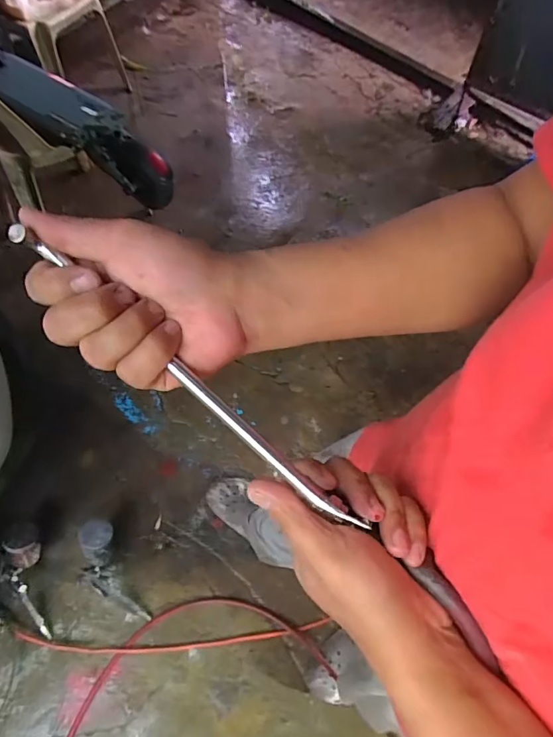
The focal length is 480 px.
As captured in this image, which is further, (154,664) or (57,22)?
(57,22)

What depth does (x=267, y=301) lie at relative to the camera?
0.300 meters

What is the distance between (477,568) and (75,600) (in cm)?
127.2

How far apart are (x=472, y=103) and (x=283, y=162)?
0.946 m

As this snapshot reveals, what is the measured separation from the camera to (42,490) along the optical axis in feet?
4.273

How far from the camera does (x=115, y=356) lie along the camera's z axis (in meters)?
0.266

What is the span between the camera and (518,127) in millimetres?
2333

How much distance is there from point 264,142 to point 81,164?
828 mm

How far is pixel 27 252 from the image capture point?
1.811 meters

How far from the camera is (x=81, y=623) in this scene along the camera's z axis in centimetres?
122.4

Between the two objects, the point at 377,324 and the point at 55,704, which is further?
the point at 55,704

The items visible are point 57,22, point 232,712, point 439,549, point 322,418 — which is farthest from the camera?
point 57,22

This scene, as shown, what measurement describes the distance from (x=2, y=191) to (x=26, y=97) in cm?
32.0

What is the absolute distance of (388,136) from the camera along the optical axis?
239.8 centimetres

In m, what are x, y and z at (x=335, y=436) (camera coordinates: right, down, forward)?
(0.185, 0.214, 1.518)

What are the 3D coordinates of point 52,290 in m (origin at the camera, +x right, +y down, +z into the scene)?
(-0.125, -0.043, 0.269)

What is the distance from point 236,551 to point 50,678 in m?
0.532

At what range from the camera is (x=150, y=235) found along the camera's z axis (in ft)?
0.884

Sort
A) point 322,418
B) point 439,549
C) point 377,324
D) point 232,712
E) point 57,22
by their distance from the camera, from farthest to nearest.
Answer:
1. point 57,22
2. point 322,418
3. point 232,712
4. point 377,324
5. point 439,549

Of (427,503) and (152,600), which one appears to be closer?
(427,503)

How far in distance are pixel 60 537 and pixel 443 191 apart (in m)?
2.123

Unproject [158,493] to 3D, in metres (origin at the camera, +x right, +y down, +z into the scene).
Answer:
(-0.337, 0.358, 1.384)

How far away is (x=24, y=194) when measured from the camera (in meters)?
1.574
